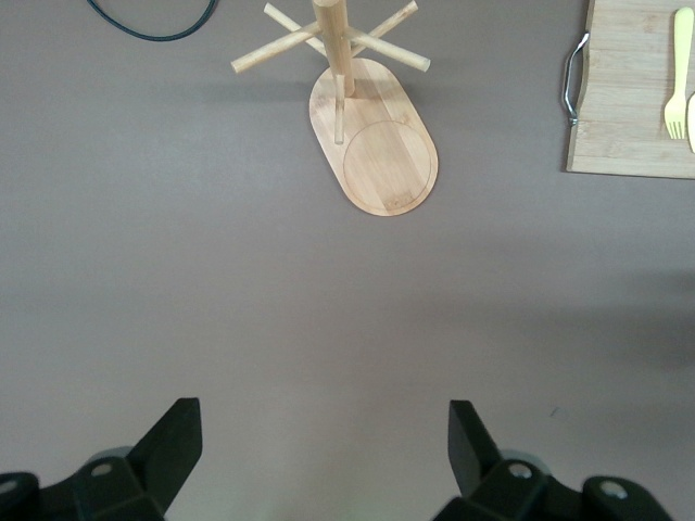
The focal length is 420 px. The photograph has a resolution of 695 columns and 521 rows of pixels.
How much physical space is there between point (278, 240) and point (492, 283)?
0.32 meters

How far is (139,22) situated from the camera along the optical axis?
56.1 cm

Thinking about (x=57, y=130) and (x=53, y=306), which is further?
(x=53, y=306)

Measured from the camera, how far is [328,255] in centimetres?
60.8

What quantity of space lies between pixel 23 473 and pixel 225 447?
0.62 meters

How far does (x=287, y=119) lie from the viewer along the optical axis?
1.896 ft

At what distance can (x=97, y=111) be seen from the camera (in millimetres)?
581

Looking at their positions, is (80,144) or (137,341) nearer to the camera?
(80,144)

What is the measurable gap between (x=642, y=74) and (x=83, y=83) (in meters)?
0.75

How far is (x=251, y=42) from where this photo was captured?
1.845 ft

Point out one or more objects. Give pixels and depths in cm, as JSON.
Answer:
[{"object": "rack", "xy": [375, 152], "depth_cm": 57.3}]

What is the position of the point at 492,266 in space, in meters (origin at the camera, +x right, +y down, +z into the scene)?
(0.204, 0.002, 0.605)

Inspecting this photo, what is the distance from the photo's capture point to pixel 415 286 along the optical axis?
24.11 inches

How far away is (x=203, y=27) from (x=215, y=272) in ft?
1.10

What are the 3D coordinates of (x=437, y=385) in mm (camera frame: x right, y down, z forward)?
(130, 183, 637)

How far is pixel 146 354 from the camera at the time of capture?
0.64m

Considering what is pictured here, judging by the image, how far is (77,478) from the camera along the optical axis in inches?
4.02
